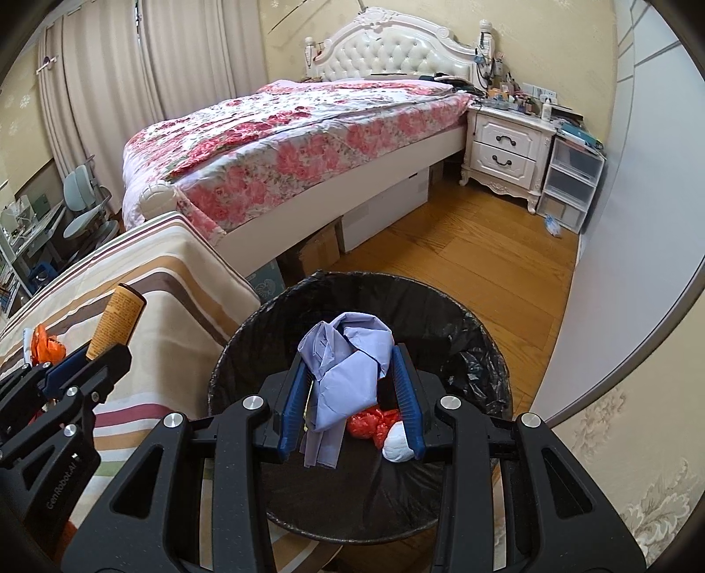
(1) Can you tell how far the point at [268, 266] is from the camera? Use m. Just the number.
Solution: 0.882
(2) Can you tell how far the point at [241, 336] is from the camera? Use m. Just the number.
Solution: 0.261
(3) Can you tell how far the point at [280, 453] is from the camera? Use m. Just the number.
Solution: 0.062
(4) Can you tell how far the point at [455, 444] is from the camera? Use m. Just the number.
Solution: 0.059
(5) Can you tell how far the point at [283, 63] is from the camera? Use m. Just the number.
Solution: 2.311
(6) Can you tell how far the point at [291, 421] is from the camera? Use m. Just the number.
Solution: 0.075
